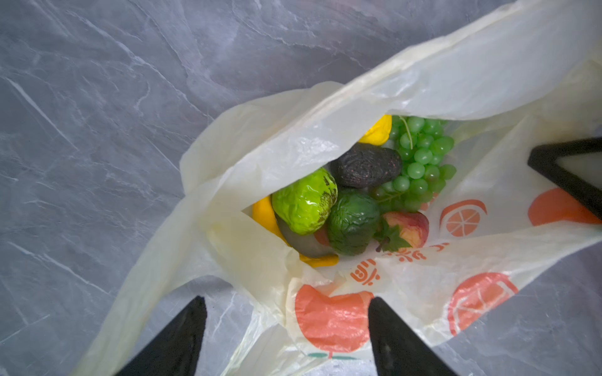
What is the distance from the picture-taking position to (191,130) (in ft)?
0.908

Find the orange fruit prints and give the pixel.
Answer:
(332, 320)

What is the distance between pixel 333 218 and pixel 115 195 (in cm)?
25.7

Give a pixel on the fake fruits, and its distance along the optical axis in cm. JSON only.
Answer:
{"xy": [352, 195], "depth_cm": 23.0}

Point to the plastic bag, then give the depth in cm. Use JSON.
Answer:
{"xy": [456, 81], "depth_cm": 11.0}

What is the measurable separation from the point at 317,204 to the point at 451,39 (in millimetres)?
143

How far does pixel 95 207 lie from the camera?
0.247 metres

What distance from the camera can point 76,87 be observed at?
274 mm

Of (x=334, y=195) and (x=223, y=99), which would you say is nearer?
(x=334, y=195)

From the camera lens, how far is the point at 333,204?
0.221 meters

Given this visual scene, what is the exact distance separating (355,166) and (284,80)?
163mm

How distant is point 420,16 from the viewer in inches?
13.97

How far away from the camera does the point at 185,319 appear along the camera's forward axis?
78 millimetres

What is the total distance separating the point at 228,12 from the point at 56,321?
42.4 cm

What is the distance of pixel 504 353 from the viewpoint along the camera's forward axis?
258mm

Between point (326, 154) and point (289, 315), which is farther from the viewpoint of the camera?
point (289, 315)

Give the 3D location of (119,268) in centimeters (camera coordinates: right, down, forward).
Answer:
(-19.0, 8.2, 23.7)

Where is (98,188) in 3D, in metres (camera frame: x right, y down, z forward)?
(-0.228, -0.003, 0.252)

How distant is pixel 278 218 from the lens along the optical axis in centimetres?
25.9

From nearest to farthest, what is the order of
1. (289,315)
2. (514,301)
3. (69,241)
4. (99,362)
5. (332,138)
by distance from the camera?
(332,138), (289,315), (99,362), (69,241), (514,301)
